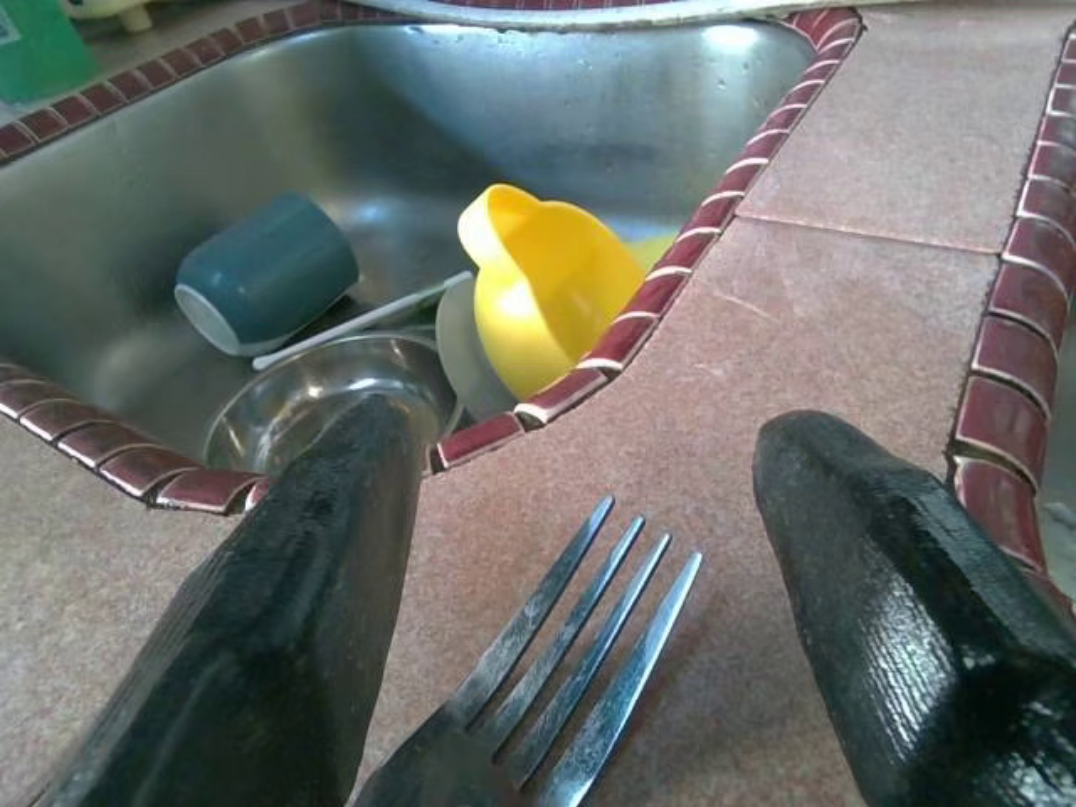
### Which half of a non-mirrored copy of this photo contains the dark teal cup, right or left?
left

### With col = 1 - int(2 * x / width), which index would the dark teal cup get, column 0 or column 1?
column 1

